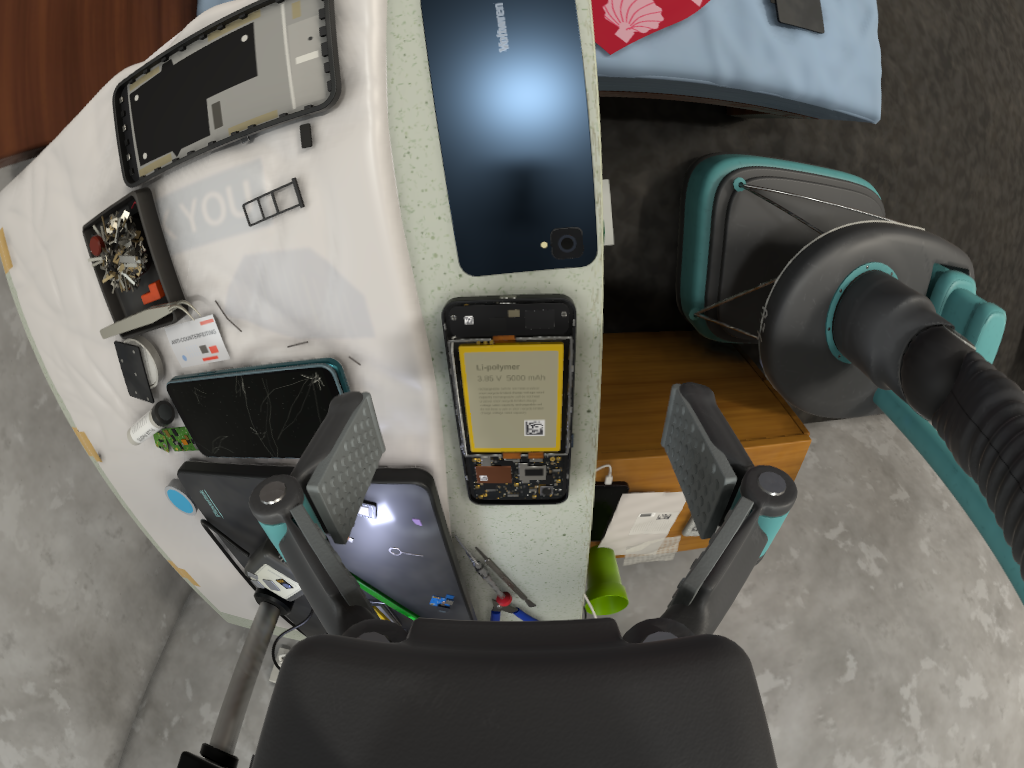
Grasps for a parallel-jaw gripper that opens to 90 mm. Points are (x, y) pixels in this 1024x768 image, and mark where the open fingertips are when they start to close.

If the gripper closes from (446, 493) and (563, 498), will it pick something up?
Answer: No

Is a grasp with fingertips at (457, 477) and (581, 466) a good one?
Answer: No

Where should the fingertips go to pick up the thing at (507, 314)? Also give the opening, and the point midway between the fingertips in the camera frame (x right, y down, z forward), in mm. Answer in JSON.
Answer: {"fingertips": [[445, 416], [584, 413]], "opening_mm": 90, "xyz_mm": [2, 20, 269]}

